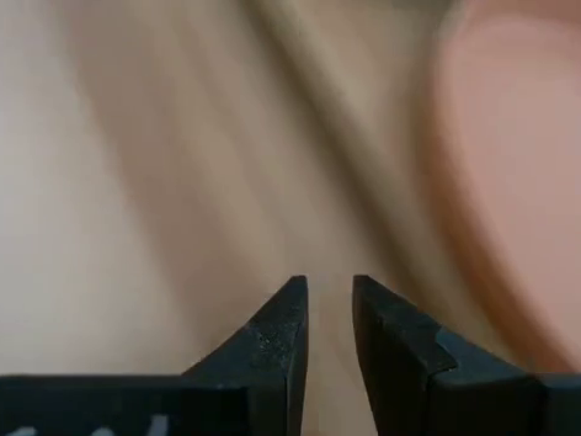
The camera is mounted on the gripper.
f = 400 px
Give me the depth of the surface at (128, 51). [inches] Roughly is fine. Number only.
7
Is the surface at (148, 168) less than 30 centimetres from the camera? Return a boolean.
true
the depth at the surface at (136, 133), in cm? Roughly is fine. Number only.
16
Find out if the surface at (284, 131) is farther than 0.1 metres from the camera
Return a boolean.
true
